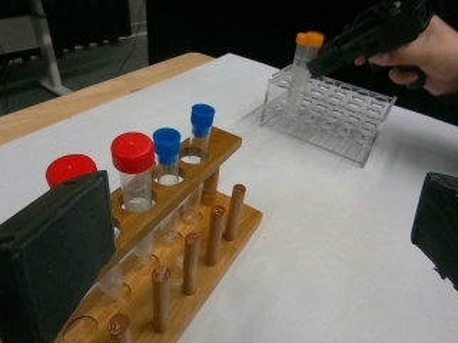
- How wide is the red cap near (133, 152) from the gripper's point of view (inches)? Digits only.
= 0.8
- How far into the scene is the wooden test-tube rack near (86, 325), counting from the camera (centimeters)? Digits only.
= 19.4
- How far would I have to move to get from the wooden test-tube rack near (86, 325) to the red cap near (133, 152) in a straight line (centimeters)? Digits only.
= 12.3
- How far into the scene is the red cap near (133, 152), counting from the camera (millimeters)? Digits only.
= 150
